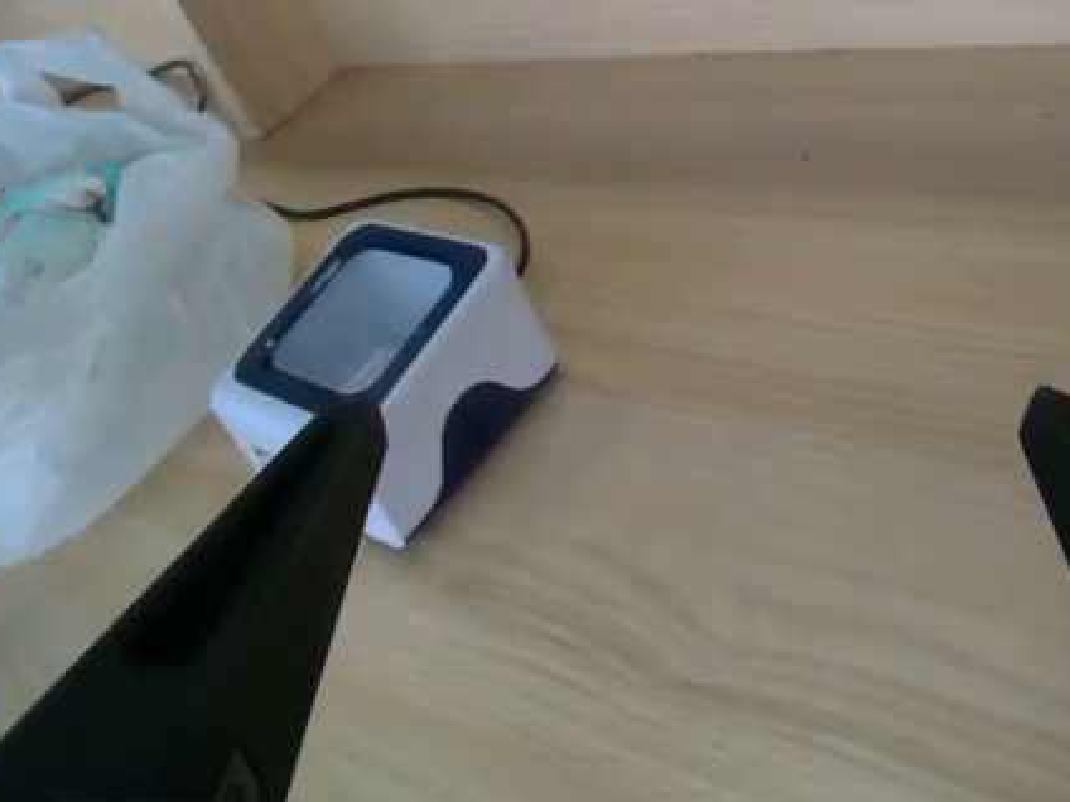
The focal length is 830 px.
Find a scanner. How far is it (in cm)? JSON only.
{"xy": [387, 379], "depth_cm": 29.7}
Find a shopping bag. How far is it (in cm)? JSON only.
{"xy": [21, 379], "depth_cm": 34.3}
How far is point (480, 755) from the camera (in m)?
0.259
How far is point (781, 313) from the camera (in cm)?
36.6
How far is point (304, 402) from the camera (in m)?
0.296
